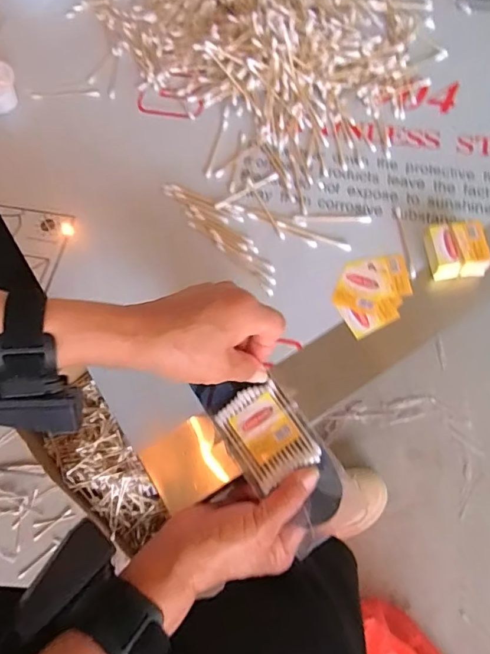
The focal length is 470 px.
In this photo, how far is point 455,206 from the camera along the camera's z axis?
17.48 inches

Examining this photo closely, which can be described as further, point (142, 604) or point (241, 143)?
point (241, 143)

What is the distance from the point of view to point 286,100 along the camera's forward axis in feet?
1.565

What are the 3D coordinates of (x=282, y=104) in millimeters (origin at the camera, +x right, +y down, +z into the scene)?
(38, -223, 478)

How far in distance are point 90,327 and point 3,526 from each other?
0.658m

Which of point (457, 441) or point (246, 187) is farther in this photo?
point (457, 441)

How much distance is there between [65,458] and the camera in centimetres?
77.3

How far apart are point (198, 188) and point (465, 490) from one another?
667 mm

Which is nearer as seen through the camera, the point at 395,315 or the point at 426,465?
the point at 395,315

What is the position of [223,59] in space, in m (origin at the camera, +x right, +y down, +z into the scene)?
(-0.022, -0.268, 0.477)

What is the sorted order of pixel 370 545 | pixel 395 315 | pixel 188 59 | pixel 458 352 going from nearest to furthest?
pixel 395 315
pixel 188 59
pixel 370 545
pixel 458 352

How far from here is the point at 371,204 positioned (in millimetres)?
448

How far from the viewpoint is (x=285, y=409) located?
375 millimetres

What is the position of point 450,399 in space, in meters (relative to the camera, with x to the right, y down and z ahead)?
(0.362, 0.128, 0.831)

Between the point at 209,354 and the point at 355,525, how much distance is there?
1.778 feet

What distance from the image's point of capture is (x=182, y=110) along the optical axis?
0.499 m

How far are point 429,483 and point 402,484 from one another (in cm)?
4.6

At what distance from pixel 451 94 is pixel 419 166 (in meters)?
0.100

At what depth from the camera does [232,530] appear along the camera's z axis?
315 mm

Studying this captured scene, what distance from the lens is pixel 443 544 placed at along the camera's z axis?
754 mm

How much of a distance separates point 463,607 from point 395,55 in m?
0.769

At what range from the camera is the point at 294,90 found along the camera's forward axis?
47.3 cm

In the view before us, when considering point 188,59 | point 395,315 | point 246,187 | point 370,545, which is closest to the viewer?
point 395,315
